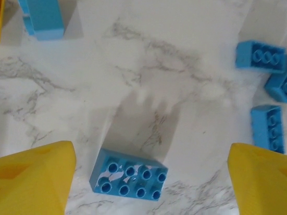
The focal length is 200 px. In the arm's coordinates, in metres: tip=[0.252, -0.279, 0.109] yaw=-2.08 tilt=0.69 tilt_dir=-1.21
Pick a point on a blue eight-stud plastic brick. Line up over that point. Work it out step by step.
Blue eight-stud plastic brick: at (130, 175)
Where the gripper would land: (101, 121)
Offset right in the image ≈ 0.018 m
Offset up in the image ≈ -0.043 m
Image right, in the arm's axes = (cos(yaw), sin(yaw)) = (cos(-2.08), sin(-2.08)) = (-0.487, -0.873)
Image up, in the arm's axes = (-sin(yaw), cos(yaw)) = (0.873, -0.487)
Move = offset right · image right + offset up · image up = 0.018 · (-0.487, -0.873) + (-0.043) · (0.873, -0.487) = (-0.046, 0.005) m
Target = tip + move = (0.252, -0.279) + (-0.046, 0.005) = (0.206, -0.274) m
Length of the move = √((-0.046)² + 0.005²) = 0.046 m
Lined up before the move (within 0.02 m)? 0.046 ≥ 0.02, so no
